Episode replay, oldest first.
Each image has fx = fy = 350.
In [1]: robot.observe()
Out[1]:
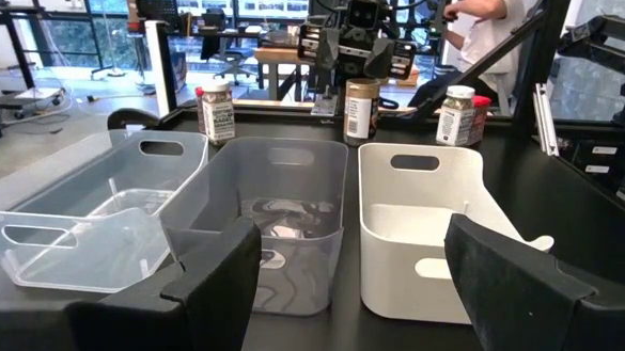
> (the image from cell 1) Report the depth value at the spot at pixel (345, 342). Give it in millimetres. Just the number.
282
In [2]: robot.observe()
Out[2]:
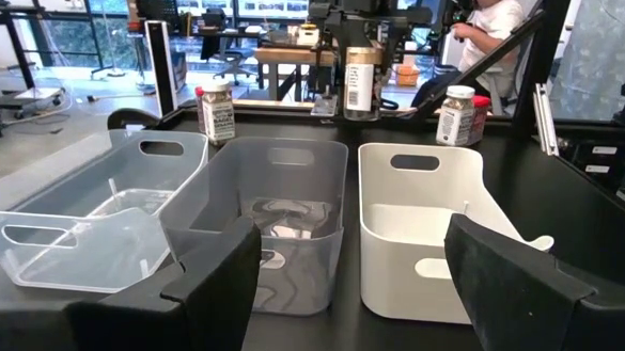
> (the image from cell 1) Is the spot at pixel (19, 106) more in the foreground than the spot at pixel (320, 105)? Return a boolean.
false
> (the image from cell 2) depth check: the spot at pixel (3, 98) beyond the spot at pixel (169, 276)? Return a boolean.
true
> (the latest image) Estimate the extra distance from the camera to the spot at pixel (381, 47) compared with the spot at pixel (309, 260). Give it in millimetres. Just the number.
239
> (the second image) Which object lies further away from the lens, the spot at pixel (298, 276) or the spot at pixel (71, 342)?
spot at pixel (298, 276)
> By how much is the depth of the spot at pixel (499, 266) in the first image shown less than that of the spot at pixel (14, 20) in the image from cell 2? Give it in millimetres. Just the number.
3193
